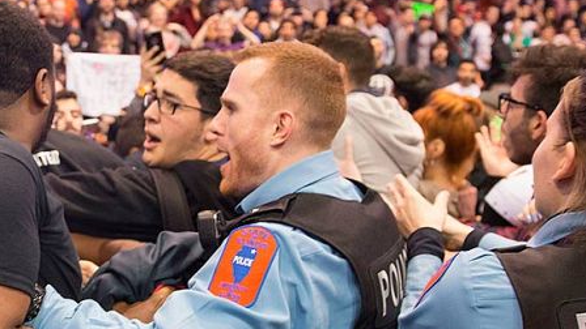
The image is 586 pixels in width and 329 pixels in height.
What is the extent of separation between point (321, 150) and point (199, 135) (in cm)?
104

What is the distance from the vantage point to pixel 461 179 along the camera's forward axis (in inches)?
167

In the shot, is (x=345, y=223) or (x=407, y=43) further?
(x=407, y=43)

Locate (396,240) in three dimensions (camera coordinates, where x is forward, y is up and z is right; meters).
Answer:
(2.27, -0.18, 0.24)

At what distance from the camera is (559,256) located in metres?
1.83

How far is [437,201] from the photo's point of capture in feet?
9.07

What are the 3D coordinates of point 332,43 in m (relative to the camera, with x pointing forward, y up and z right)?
(4.57, 0.57, 0.19)

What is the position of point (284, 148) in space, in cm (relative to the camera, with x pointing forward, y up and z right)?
(230, 4, -2)

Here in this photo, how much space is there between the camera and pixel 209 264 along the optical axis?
78.9 inches

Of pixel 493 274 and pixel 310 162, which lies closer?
pixel 493 274

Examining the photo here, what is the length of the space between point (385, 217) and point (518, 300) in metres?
0.55

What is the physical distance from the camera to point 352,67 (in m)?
4.58

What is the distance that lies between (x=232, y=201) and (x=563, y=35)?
14.2m

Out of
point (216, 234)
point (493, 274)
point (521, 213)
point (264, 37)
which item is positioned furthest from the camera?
point (264, 37)

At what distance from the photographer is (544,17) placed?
58.0 feet

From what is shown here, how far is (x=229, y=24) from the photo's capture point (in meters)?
14.0

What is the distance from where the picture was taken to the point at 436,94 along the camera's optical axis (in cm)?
440

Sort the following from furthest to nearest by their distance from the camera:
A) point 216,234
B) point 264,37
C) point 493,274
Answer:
1. point 264,37
2. point 216,234
3. point 493,274

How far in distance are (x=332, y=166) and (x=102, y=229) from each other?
1021 millimetres

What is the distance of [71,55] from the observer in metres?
8.88

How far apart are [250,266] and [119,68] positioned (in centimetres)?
720

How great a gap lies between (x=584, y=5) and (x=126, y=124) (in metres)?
14.4

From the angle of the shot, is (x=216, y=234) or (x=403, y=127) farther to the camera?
(x=403, y=127)
